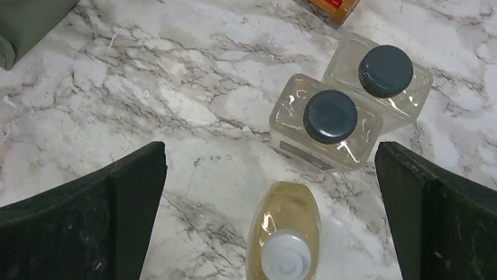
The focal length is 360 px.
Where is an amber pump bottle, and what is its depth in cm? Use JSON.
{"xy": [285, 247], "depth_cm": 21.0}
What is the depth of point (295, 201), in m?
0.25
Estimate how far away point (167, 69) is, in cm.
41.9
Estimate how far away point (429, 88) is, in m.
0.26
